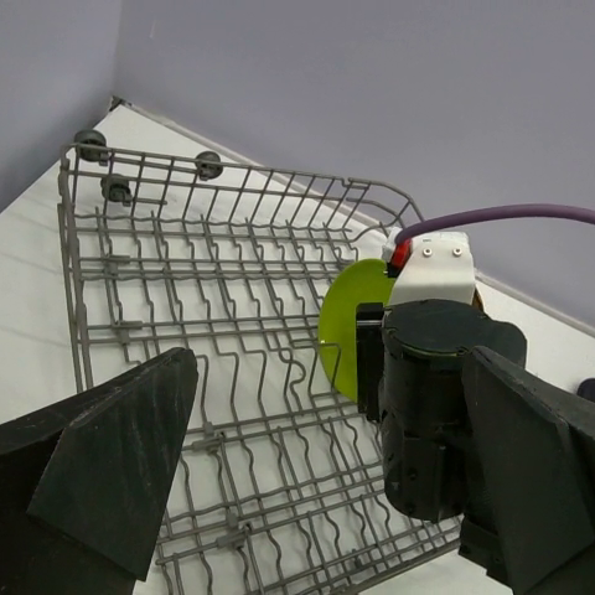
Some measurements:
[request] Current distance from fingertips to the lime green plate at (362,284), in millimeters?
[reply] 369 mm
